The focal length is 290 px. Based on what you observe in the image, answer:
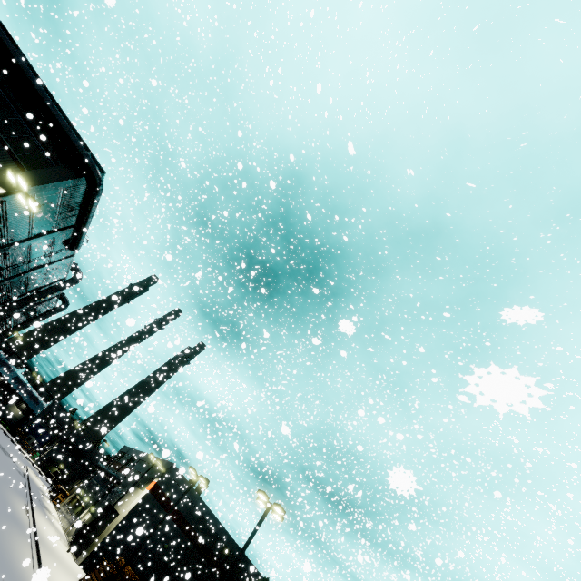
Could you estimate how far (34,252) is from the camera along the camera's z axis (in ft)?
86.0

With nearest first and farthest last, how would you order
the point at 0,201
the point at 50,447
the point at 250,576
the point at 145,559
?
the point at 0,201 → the point at 145,559 → the point at 250,576 → the point at 50,447

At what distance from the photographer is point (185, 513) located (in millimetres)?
34469

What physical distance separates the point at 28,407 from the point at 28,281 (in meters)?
64.0

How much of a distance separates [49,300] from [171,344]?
45.5 metres

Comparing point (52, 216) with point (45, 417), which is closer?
point (52, 216)

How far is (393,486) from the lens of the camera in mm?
1899

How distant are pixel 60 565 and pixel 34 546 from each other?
2.97 m

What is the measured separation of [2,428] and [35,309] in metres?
38.4

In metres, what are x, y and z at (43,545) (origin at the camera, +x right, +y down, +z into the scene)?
(-18.89, 19.45, 22.19)

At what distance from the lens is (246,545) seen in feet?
55.8

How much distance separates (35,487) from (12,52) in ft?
168

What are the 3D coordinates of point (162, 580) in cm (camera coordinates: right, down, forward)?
(-1383, 3122, 3127)

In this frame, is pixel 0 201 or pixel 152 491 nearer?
pixel 0 201

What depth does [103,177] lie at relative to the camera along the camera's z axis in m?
20.8

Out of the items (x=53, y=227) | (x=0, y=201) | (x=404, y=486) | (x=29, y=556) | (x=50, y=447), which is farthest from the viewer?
(x=50, y=447)

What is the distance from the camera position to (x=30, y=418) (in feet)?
255

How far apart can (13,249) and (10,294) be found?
13302 mm

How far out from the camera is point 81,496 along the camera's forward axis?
42312 mm

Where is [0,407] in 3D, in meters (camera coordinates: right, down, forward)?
(-74.20, 29.84, 74.31)

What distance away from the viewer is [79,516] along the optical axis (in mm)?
36406

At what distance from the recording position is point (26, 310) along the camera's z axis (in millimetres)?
40375
